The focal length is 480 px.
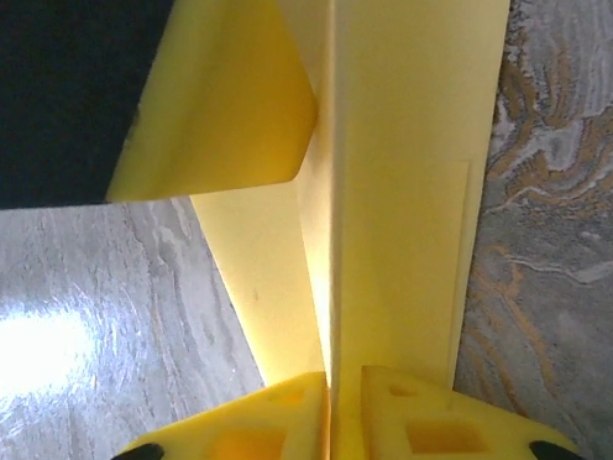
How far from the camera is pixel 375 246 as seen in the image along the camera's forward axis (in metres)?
0.095

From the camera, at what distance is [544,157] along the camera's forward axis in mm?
80

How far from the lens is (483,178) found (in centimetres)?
8.7

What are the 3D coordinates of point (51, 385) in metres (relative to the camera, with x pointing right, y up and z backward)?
(-0.094, -0.057, -0.188)

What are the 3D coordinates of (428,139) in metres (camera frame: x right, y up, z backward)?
(0.024, 0.018, -0.092)

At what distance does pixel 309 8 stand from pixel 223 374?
94mm

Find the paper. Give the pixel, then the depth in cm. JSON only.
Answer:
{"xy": [402, 160], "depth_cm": 9.4}

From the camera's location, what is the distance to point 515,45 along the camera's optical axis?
0.084 meters

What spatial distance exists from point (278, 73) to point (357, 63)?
0.036 m

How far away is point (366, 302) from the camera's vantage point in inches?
3.74

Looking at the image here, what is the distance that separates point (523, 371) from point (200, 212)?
9.1 cm

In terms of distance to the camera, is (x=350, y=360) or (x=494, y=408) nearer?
(x=494, y=408)

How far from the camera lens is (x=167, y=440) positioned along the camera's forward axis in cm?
6.8

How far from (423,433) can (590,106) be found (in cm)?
5.9

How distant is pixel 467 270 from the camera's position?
0.087 meters

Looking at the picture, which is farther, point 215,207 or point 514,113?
point 215,207

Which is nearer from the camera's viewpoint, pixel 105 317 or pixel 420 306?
pixel 420 306

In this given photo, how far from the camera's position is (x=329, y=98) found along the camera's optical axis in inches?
4.09
